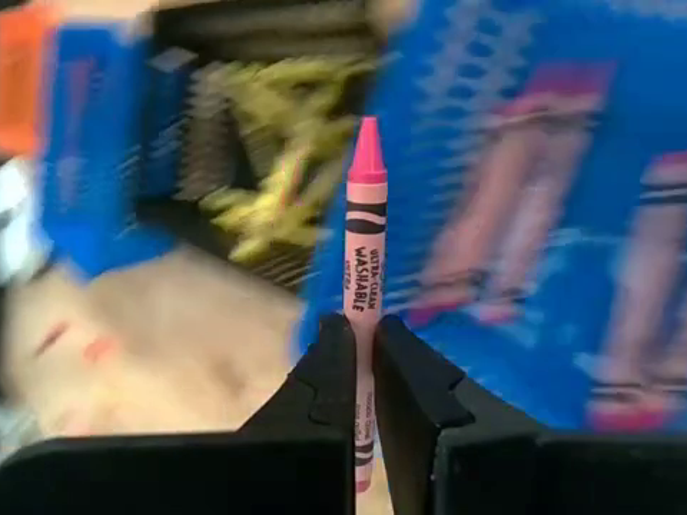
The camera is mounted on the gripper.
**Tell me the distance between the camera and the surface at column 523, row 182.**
roughly 0.164 m

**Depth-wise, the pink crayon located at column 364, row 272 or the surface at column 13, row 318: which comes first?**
the pink crayon located at column 364, row 272

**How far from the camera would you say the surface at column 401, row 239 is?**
roughly 0.165 m

